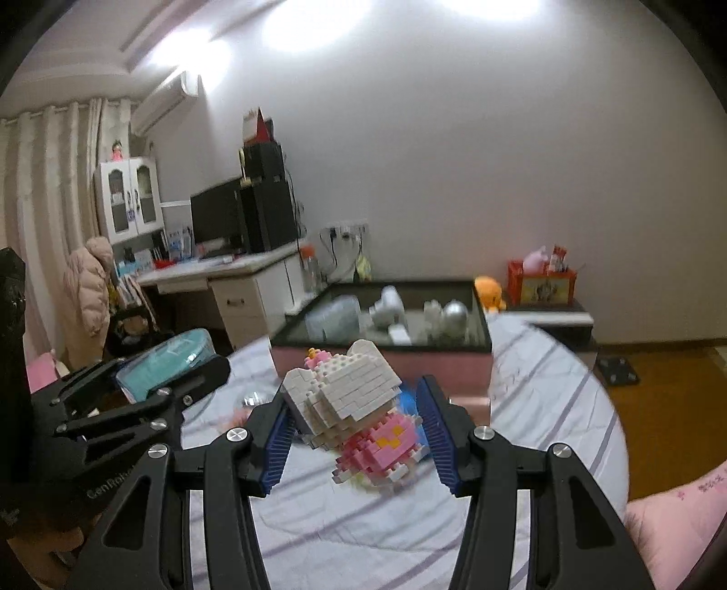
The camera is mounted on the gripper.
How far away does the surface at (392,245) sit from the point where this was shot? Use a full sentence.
The surface at (392,245) has a depth from the camera of 146.0 cm.

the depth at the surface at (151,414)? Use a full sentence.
Relative to the camera, the surface at (151,414) sits at a depth of 9.1 cm.

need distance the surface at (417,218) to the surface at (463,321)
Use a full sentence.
The segment joining the surface at (417,218) and the surface at (463,321) has a length of 109.7 cm.

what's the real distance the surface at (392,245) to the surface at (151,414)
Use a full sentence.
The distance of the surface at (392,245) from the surface at (151,414) is about 145.1 cm.

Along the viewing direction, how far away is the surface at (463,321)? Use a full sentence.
By my estimate, the surface at (463,321) is 38.8 cm from the camera.

